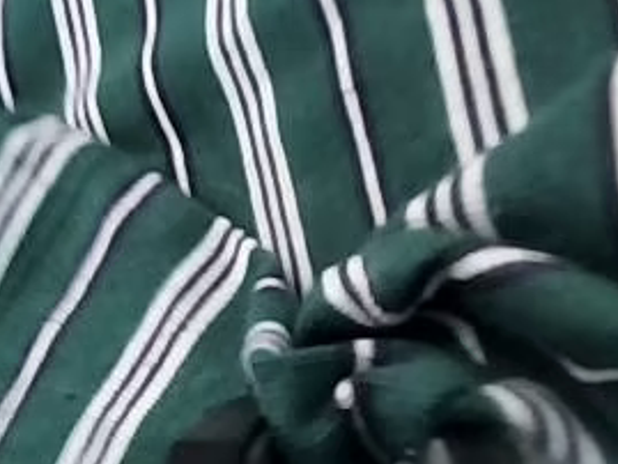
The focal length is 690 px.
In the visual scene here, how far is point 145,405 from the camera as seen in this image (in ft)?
0.38

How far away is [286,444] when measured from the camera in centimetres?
7.8

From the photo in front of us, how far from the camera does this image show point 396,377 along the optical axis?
3.08 inches

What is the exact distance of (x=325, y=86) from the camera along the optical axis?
0.396 ft

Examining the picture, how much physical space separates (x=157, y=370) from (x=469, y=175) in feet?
0.20

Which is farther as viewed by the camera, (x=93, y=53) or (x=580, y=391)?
(x=93, y=53)

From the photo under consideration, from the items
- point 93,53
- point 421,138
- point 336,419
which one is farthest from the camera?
point 93,53

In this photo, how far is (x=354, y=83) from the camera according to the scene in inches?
4.66

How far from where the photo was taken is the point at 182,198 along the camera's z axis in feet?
0.41

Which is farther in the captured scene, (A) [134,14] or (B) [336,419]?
(A) [134,14]

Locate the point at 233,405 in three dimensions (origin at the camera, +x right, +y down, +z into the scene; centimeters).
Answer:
(-0.9, 2.1, 8.0)

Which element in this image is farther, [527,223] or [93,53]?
[93,53]

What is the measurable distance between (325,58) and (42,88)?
68 mm

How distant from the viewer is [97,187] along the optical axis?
133 millimetres

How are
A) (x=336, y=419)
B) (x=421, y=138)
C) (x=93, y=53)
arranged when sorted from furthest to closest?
(x=93, y=53), (x=421, y=138), (x=336, y=419)

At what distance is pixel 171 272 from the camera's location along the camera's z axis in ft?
0.40

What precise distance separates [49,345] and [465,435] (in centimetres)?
8.6

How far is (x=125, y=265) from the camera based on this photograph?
127 mm

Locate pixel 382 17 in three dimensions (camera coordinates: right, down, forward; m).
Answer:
(0.012, -0.035, 0.119)

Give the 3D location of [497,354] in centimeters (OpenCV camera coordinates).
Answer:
(2.4, 1.5, 8.5)

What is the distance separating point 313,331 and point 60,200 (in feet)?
0.21

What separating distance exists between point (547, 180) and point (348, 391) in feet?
0.12
